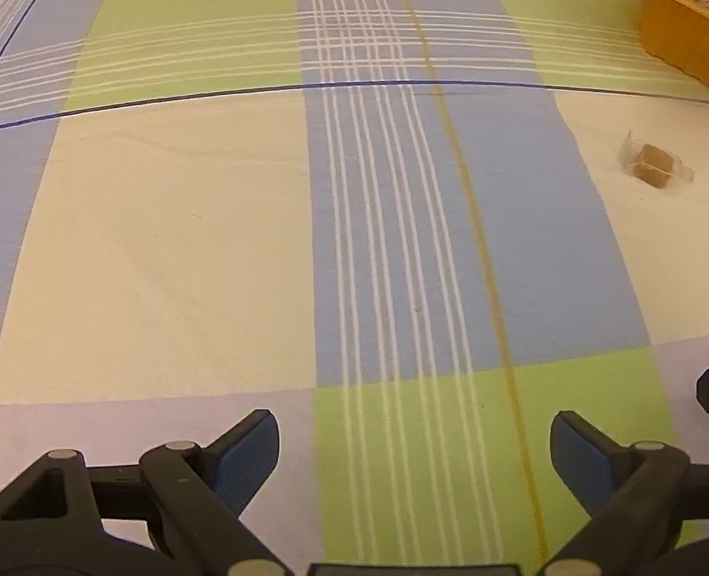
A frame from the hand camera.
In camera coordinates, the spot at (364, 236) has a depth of 242 mm.
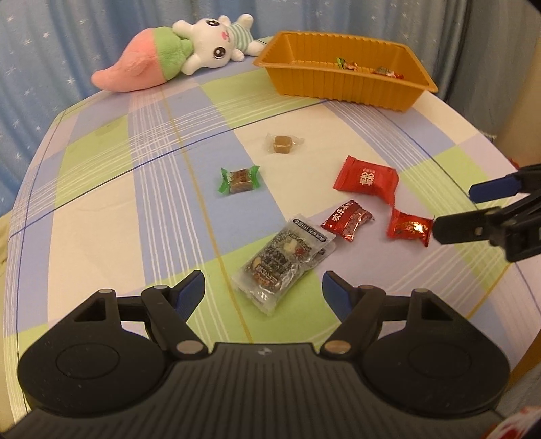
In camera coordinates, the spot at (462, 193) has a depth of 241 mm.
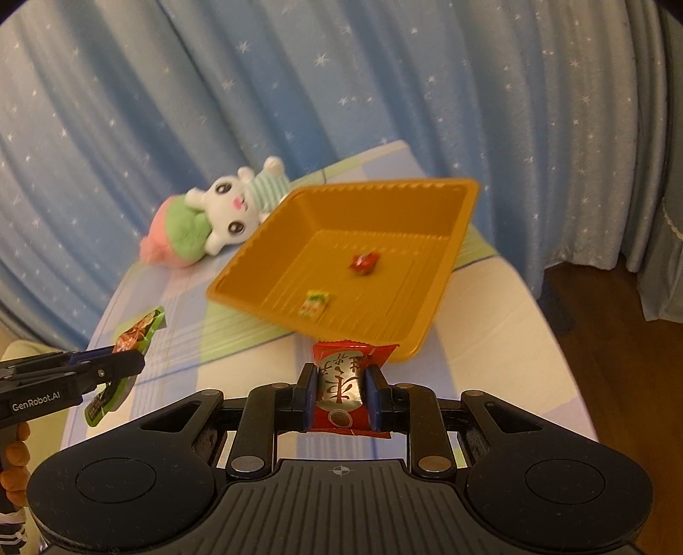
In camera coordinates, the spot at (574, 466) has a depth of 46 mm.
